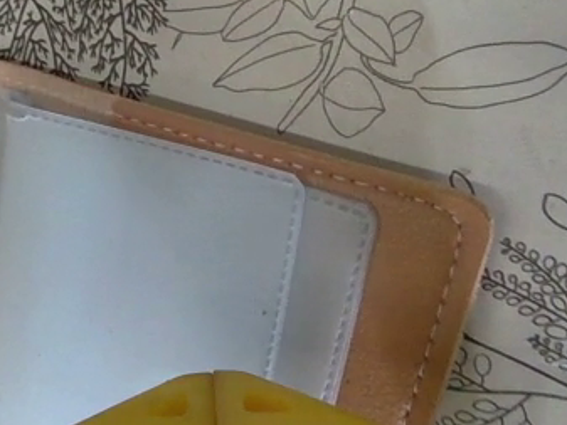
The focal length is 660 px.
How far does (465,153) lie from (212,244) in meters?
0.041

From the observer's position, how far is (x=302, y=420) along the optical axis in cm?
7.8

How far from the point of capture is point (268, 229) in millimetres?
104

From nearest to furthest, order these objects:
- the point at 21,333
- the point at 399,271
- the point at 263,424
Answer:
the point at 263,424 < the point at 399,271 < the point at 21,333

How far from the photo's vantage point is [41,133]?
0.113 m

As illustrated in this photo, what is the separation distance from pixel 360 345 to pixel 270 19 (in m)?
0.051

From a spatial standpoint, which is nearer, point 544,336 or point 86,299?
point 544,336

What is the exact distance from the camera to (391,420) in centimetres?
10.6

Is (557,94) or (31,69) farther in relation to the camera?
(31,69)

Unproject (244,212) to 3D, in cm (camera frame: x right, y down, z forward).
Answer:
(-0.6, 0.0, 10.5)

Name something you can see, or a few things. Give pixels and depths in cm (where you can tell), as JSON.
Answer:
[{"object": "reddish-brown card holder", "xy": [413, 309], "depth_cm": 10.0}, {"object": "greyish clear pockets", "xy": [153, 291]}]

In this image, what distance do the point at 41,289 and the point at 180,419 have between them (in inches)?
2.21

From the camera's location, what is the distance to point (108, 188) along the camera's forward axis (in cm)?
11.1

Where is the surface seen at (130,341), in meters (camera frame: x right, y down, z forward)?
(-0.027, 0.023, 0.117)

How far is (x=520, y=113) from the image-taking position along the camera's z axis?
8.9cm

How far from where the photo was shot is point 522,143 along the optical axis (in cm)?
9.0

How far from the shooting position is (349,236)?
101mm

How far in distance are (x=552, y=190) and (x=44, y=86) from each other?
82mm
